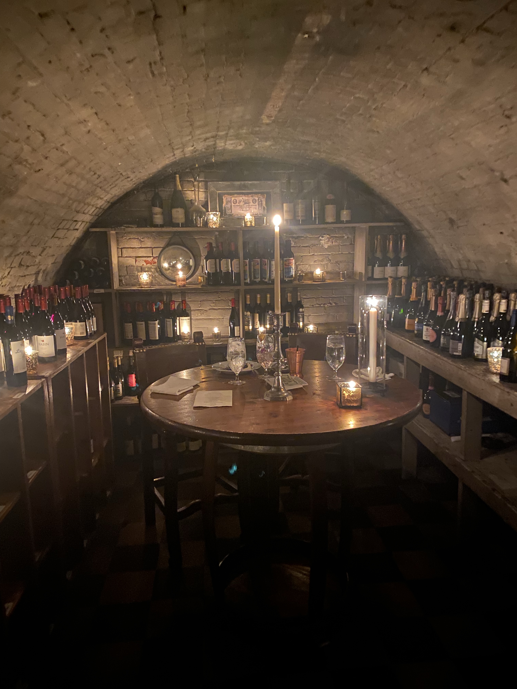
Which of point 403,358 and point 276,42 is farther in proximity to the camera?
point 403,358

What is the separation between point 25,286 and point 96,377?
75 cm

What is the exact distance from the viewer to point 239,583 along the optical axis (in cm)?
230

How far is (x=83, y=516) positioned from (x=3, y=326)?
1227 mm

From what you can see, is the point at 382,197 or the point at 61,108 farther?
the point at 382,197

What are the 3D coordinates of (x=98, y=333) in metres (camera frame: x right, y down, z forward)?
(-1.13, -0.07, 3.39)

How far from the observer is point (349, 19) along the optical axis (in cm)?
179

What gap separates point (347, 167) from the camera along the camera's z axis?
12.8ft

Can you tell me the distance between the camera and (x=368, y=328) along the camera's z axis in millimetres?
2238

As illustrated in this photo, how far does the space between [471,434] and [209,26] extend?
7.60ft

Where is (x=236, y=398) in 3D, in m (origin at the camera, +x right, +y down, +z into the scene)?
(-0.10, 0.24, 2.16)

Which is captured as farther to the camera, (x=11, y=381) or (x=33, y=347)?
(x=33, y=347)

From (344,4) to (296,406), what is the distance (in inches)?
59.3

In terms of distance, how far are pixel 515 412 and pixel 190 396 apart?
1491 mm

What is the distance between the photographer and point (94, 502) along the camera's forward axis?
300 centimetres

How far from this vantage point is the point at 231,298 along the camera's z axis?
14.1 ft

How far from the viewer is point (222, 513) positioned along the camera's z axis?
9.86 ft

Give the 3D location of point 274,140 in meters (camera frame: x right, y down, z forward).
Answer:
(0.12, -1.54, 3.60)

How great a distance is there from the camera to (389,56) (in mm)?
2010

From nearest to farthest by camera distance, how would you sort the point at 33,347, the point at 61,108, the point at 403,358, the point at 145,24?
the point at 145,24 → the point at 61,108 → the point at 33,347 → the point at 403,358

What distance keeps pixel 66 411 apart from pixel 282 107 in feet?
7.14

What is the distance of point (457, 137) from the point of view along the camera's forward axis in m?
2.40

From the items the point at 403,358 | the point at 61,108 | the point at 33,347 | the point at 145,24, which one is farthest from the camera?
the point at 403,358
